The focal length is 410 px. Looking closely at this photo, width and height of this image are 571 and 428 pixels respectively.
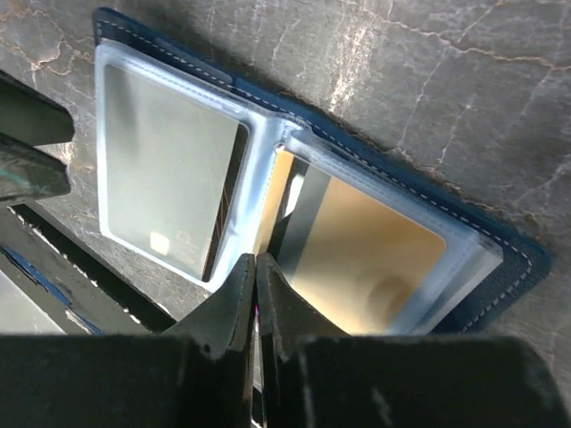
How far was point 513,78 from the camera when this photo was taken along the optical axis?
0.09 metres

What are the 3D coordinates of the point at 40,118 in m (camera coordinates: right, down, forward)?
(-0.092, -0.036, 0.148)

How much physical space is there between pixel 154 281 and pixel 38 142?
0.346ft

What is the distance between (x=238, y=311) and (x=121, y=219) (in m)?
0.11

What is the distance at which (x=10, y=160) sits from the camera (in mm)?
123

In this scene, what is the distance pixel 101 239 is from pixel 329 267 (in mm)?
168

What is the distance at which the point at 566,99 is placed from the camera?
9.1 centimetres

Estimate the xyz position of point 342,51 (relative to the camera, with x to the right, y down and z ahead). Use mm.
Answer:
(15, -44, 112)

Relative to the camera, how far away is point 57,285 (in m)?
0.33

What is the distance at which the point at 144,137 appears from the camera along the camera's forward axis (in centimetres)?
14.6

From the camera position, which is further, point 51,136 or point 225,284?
point 51,136

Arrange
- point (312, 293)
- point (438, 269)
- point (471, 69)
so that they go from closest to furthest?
point (471, 69), point (438, 269), point (312, 293)

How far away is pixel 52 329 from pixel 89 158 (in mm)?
256

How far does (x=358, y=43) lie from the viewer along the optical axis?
0.11m

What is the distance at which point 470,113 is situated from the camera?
10.2 cm

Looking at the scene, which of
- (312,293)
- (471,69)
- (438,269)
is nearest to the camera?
(471,69)

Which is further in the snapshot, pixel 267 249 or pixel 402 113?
pixel 267 249

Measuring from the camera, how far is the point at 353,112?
119 millimetres

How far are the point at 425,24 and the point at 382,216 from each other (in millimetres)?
50

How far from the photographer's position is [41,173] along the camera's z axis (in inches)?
5.16

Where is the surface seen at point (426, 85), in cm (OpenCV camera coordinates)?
(3.5, -3.2, 10.5)

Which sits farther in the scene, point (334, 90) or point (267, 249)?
point (267, 249)
